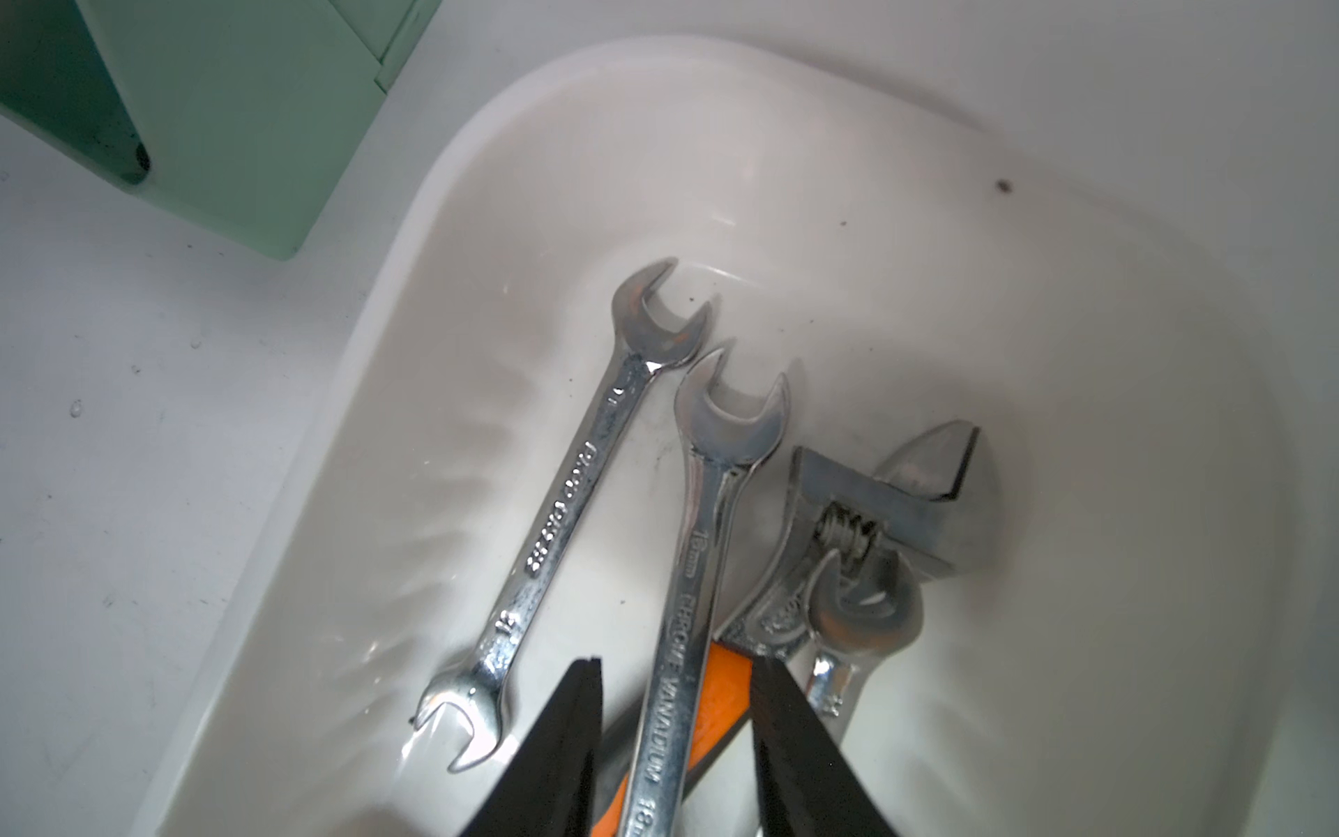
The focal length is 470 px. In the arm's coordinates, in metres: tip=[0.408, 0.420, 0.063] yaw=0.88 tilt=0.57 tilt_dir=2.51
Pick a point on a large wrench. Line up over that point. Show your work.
Large wrench: at (653, 350)
Going straight down, the gripper lands at: (673, 626)
Gap right in the picture ≈ -0.008 m
Gap up in the picture ≈ 0.074 m
Picture right, in the arm's axes = (cos(yaw), sin(yaw)) = (cos(0.88), sin(0.88)) = (0.637, 0.771)
Picture up, in the arm's axes = (-sin(yaw), cos(yaw)) = (-0.771, 0.637)
Move = gap right × picture right + gap up × picture up = -0.008 × (0.637, 0.771) + 0.074 × (-0.771, 0.637) = (-0.062, 0.041) m
New position = tip + move = (0.408, 0.420) + (-0.062, 0.041) = (0.346, 0.461) m
Distance to move = √((-0.062)² + 0.041²) = 0.074 m
Lined up before moving (within 0.02 m)? 0.074 ≥ 0.02, so no
